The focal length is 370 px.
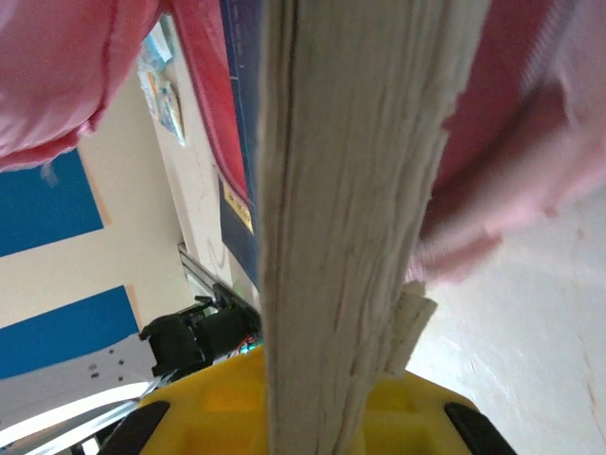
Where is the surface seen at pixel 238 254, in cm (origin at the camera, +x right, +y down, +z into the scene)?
(-8.0, 3.4, 47.3)

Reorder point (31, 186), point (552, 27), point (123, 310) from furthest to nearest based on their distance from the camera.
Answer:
point (123, 310) > point (31, 186) > point (552, 27)

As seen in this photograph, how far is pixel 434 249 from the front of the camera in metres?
0.210

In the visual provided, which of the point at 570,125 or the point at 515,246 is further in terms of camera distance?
the point at 515,246

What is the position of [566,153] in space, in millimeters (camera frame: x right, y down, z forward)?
(102, -29, 141)

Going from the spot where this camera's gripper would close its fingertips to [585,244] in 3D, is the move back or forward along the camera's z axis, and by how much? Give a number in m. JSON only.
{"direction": "forward", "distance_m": 0.052}

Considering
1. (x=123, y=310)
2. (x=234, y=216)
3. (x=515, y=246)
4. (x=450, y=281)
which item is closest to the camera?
(x=515, y=246)

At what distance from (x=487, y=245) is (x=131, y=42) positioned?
21.4cm

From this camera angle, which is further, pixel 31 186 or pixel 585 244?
pixel 31 186

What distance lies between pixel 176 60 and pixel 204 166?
0.135 m

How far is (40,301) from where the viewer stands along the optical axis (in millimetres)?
673

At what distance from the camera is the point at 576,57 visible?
13.1 centimetres

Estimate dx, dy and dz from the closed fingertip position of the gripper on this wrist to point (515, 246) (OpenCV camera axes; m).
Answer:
(0.098, -0.025, 0.077)

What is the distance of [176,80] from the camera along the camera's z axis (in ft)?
1.602

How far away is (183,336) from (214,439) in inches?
18.21

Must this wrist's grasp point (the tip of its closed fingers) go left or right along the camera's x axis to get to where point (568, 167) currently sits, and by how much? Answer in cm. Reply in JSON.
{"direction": "right", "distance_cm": 10.2}

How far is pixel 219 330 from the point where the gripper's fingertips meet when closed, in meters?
0.450

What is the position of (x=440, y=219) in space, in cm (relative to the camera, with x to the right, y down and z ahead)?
(7.5, -0.4, 20.0)

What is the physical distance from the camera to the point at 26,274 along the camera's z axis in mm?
652

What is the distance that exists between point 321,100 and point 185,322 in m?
0.513

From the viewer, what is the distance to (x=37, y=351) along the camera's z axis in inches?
26.98

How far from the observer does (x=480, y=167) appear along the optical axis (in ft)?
0.562

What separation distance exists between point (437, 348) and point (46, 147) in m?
0.250

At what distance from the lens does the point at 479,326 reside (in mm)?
201

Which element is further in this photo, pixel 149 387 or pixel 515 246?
pixel 149 387

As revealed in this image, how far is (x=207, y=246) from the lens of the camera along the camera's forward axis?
1.994 feet

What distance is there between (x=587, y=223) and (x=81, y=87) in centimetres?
23.7
